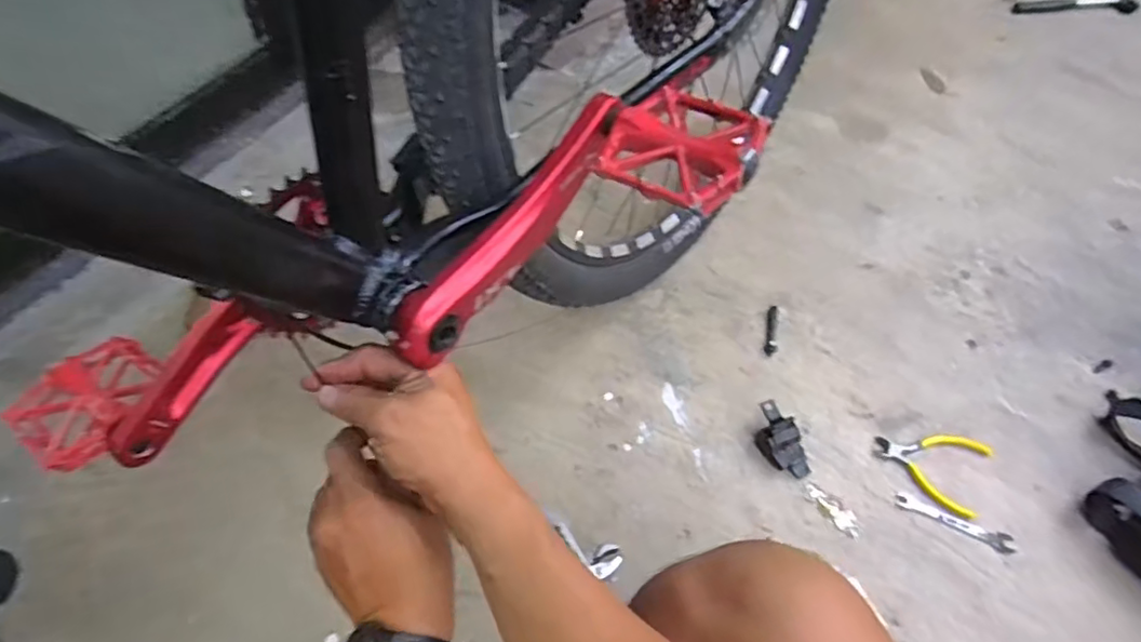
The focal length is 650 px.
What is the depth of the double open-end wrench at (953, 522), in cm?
65.7
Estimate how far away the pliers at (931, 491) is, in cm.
69.3
